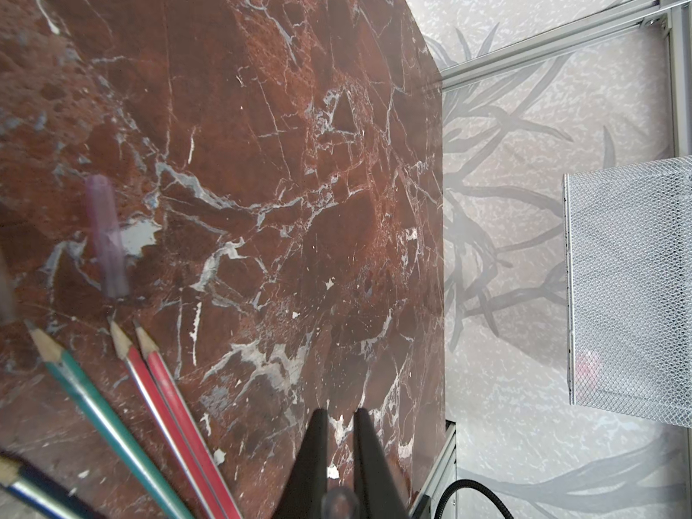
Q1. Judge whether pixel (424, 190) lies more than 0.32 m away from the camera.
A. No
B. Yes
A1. B

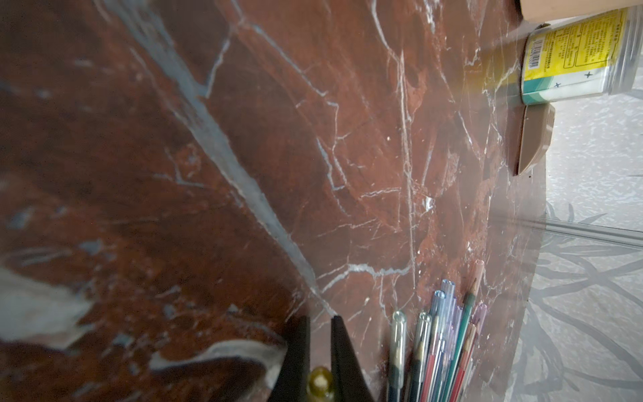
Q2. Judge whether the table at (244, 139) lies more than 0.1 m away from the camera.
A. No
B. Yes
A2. A

